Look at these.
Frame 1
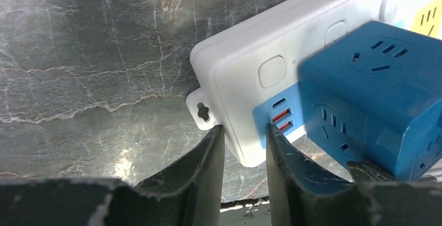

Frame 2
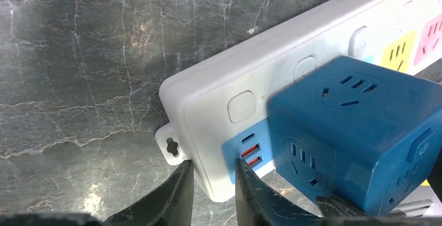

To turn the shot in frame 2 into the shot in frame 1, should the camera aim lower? yes
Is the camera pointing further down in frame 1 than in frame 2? yes
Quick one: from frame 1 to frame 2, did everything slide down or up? down
